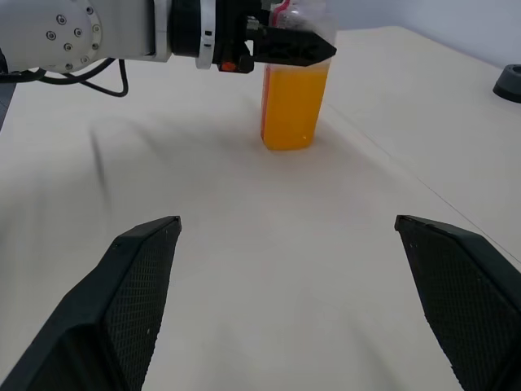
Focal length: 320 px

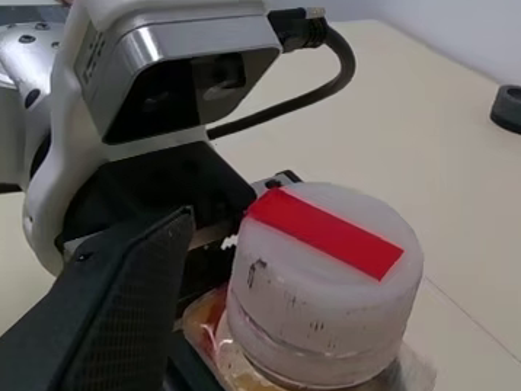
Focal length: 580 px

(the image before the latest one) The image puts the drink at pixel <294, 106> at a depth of 0.32 m.
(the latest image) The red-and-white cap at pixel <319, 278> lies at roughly 0.11 m from the camera.
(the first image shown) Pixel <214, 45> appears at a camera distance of 0.26 m.
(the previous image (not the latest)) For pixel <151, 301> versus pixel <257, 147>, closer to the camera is pixel <151, 301>.
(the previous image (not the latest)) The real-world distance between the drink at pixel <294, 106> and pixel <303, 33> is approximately 0.07 m.
